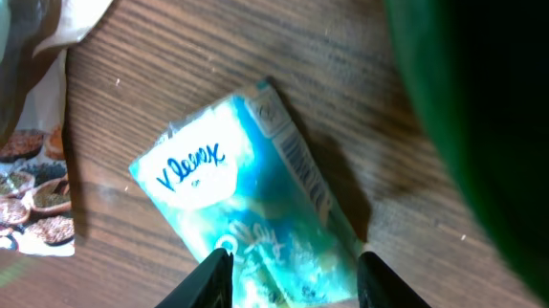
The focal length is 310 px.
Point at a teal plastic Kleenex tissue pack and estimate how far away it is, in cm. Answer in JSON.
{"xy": [228, 177], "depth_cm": 9.5}
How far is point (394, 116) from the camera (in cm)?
10.0
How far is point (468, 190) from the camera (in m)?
0.103
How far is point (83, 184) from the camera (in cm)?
15.0
